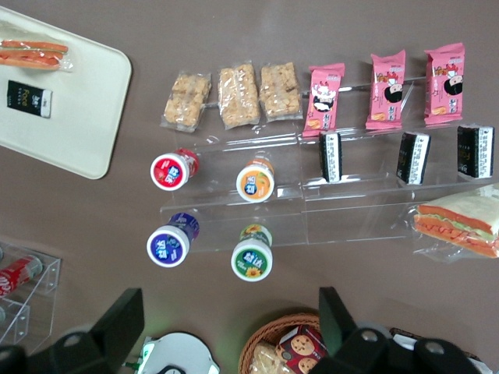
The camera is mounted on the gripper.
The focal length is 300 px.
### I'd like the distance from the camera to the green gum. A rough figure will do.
The green gum lies at roughly 397 mm from the camera.

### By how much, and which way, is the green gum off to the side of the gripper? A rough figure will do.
The lateral offset of the green gum from the gripper fingertips is 9 mm right.

